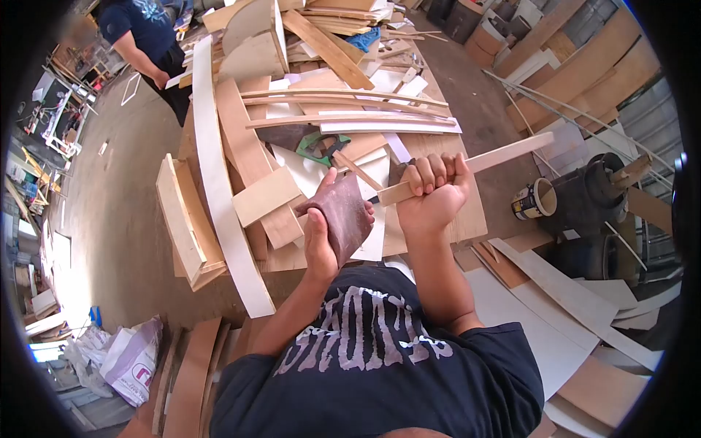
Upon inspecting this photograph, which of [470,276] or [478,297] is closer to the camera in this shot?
[478,297]

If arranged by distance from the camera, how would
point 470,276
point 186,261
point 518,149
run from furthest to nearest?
point 470,276 > point 186,261 > point 518,149

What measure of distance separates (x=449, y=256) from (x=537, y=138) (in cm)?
30.5

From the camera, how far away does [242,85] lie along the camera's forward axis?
0.717m

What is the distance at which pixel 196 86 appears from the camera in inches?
24.87

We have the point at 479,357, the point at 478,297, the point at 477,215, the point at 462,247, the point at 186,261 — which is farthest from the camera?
the point at 462,247

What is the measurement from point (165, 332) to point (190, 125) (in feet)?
4.895

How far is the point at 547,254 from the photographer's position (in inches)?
49.66

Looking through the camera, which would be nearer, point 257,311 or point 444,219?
point 444,219

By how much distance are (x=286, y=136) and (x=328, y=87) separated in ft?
0.792

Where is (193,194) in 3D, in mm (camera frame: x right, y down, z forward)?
(-582, -63, 699)

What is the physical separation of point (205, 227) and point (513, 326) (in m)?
0.895

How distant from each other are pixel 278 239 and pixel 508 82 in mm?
2738

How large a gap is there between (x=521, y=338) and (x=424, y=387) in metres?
0.205

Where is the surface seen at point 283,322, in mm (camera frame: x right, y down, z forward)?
(-112, 194, 345)

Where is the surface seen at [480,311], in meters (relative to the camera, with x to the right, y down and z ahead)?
(0.637, 0.486, 0.863)

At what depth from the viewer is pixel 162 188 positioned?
64.2 cm

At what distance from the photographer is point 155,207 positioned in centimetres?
134.2

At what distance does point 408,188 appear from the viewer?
296 mm

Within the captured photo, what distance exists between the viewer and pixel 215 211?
0.629 meters

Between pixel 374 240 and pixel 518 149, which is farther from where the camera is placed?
pixel 374 240

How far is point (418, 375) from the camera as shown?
0.192m

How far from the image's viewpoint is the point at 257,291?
627 millimetres
